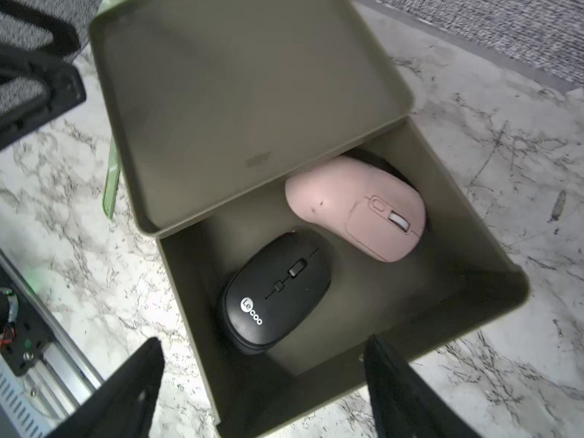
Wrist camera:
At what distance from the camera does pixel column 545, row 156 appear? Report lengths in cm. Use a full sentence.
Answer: In this image, the depth of pixel column 545, row 156 is roughly 39.0 cm.
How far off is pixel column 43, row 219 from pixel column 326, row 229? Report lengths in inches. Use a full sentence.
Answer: A straight line from pixel column 326, row 229 to pixel column 43, row 219 would be 18.9 in long.
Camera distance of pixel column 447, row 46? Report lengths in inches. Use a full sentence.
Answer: Pixel column 447, row 46 appears at a camera distance of 17.1 in.
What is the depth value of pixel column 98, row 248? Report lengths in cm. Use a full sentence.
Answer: Pixel column 98, row 248 appears at a camera distance of 36.5 cm.
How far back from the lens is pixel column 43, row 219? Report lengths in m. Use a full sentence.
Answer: From the lens, pixel column 43, row 219 is about 0.375 m away.
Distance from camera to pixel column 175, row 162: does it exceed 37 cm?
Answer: No.
